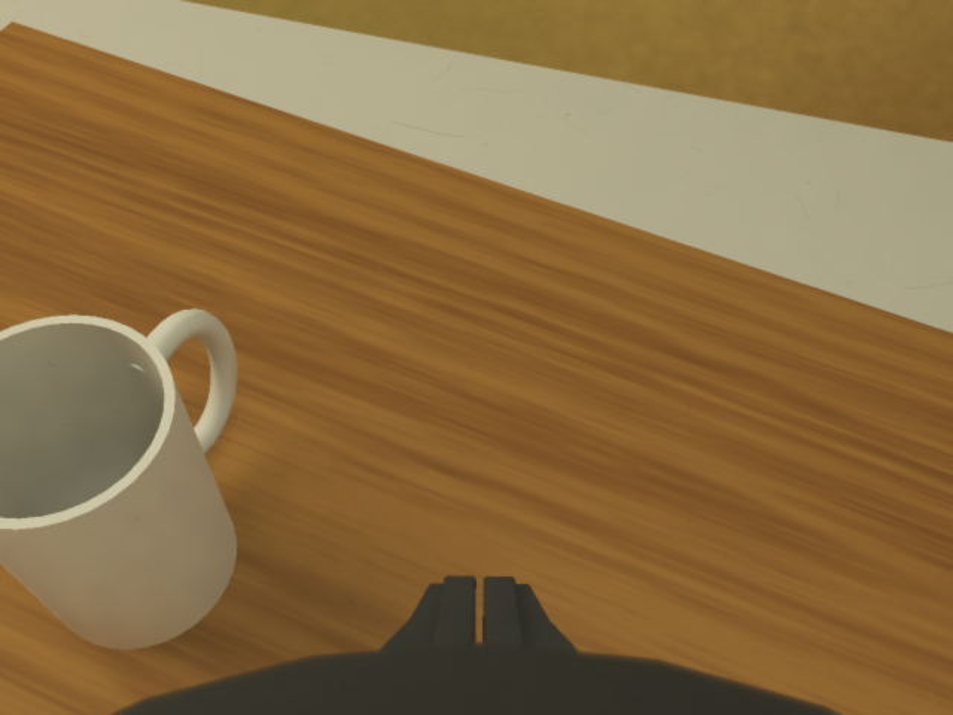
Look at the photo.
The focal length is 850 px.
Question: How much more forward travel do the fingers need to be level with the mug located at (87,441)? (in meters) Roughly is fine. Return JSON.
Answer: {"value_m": 0.16}

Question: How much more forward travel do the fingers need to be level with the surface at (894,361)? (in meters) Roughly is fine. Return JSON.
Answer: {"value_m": 0.26}

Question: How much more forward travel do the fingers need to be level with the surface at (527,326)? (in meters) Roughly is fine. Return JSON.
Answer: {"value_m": 0.26}

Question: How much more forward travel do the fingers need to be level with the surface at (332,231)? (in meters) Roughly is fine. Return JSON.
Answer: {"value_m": 0.28}

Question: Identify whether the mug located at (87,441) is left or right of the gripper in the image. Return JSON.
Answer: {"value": "left"}

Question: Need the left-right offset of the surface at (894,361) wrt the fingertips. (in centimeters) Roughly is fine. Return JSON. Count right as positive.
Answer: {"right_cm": 20}

